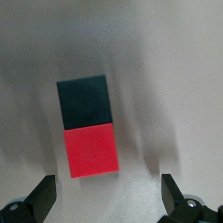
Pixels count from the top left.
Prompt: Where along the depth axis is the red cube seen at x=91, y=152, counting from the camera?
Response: Estimated at 11.7 cm.

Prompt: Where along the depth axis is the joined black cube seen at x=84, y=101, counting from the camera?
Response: Estimated at 11.7 cm.

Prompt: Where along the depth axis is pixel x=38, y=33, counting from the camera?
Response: Estimated at 15.6 cm.

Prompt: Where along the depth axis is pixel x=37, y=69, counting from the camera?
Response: Estimated at 15.6 cm.

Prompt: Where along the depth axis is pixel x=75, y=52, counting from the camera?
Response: Estimated at 15.3 cm.

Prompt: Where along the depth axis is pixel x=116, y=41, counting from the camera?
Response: Estimated at 15.5 cm.

